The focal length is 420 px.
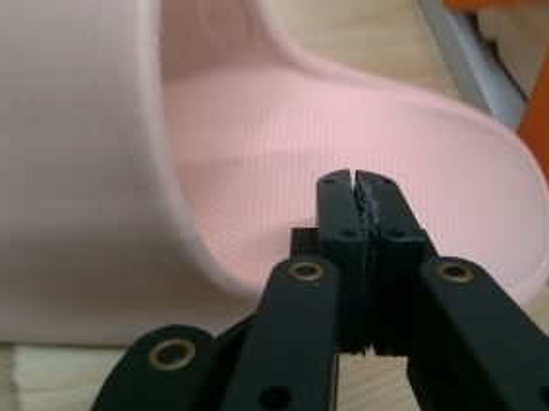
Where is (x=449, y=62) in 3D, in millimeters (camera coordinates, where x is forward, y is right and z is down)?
(189, 82, -67)

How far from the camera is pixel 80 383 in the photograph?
120 millimetres

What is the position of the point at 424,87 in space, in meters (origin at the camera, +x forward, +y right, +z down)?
(0.183, 0.067, -0.053)

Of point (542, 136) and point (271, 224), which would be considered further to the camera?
point (542, 136)

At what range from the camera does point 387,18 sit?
0.627 feet

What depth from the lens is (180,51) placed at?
12.5 centimetres

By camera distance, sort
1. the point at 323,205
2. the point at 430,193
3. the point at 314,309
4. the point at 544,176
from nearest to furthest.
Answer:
the point at 314,309
the point at 323,205
the point at 430,193
the point at 544,176

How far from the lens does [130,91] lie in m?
0.070

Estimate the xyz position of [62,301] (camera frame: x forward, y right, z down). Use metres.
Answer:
(0.103, -0.050, 0.023)

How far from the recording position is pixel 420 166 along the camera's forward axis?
0.126m

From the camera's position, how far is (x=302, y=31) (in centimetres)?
17.6

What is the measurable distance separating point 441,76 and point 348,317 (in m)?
0.148

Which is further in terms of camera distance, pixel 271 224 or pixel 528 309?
pixel 528 309

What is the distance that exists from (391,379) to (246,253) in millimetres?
75

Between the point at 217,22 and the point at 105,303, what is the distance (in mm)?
80

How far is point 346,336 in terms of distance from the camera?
8.1 cm

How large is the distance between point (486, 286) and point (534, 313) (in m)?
0.119

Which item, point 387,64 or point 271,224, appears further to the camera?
point 387,64

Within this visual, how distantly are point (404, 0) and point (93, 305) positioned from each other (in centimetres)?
18.8

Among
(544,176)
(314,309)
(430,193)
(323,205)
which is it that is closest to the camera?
(314,309)

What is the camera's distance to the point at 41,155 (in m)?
0.076

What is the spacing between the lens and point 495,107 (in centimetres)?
17.4

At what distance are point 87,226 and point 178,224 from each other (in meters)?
0.017
